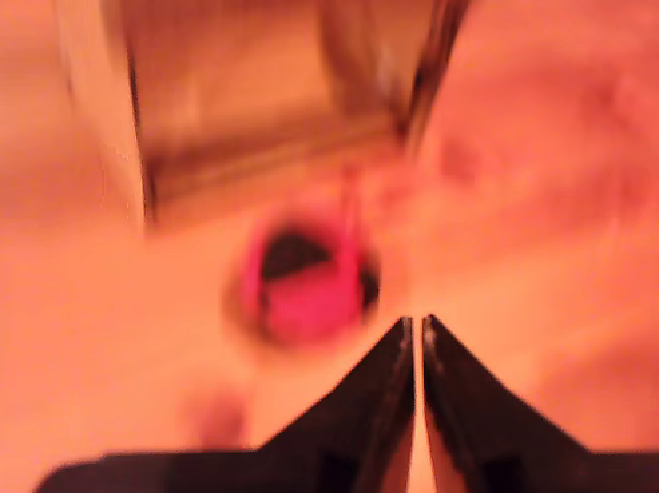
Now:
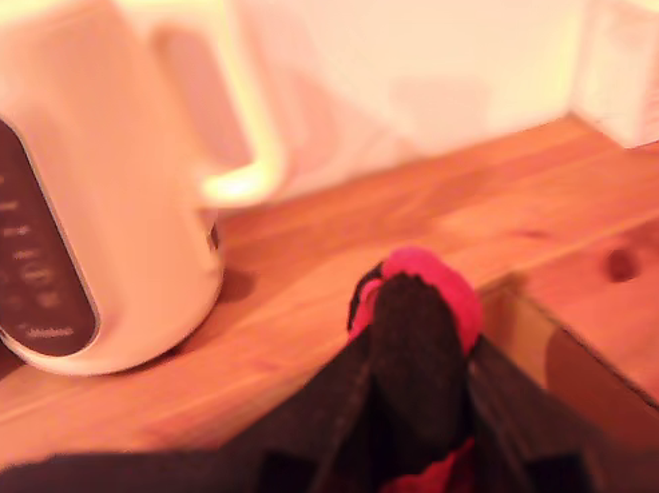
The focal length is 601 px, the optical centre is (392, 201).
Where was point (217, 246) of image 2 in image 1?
out of view
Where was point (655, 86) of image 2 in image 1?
out of view
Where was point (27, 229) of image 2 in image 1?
out of view
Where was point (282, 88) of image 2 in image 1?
out of view
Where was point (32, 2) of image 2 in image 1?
out of view
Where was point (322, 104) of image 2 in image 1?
out of view
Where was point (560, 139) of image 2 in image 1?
out of view
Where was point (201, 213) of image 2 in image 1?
out of view
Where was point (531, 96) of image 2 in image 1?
out of view
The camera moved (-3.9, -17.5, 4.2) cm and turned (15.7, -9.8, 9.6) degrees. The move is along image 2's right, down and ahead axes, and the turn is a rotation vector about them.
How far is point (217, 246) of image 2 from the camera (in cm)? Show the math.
Same point in image 1: out of view, so can't triangulate
Estimated depth ≈ 43.2 cm
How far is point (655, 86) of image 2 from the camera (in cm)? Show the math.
Same point in image 1: out of view, so can't triangulate
Estimated depth ≈ 59.9 cm
